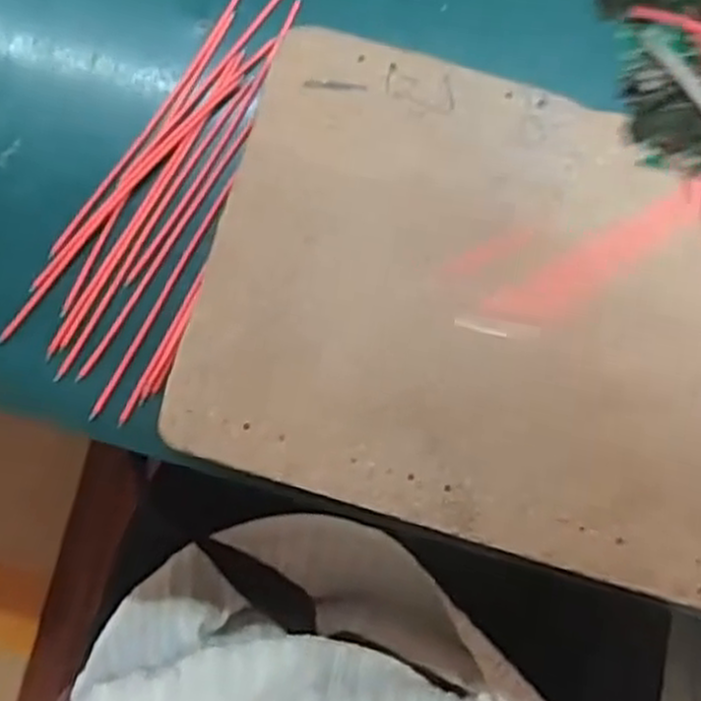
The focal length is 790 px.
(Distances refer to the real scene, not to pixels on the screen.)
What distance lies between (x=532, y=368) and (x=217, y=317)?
11.6 cm

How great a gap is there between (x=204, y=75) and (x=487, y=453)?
193 mm

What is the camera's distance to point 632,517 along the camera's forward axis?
28.5 cm

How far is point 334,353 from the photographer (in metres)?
0.292

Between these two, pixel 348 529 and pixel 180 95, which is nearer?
pixel 180 95

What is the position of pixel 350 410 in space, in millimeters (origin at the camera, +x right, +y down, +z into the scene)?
(0, 19, 289)

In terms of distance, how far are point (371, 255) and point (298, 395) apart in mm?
58

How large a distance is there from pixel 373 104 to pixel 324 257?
64 mm

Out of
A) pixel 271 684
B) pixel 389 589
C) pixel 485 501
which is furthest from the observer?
pixel 389 589

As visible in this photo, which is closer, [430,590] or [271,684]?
[271,684]

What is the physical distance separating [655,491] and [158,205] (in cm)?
21.7

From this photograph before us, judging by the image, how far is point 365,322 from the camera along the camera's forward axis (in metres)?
0.293

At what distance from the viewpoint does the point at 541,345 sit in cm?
29.0

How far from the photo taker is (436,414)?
0.947 feet

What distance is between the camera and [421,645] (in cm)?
45.1

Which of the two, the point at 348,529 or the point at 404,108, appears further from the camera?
the point at 348,529

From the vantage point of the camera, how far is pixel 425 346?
11.48 inches

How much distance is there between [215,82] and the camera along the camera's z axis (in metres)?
0.323

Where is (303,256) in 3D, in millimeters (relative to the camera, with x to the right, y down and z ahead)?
(-18, -37, 295)

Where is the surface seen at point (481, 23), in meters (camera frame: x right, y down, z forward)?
(0.058, -0.144, 0.327)

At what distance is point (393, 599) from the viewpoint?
0.458 m

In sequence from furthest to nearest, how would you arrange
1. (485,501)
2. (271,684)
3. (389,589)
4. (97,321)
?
(389,589) → (271,684) → (97,321) → (485,501)

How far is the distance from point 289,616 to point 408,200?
0.258 m
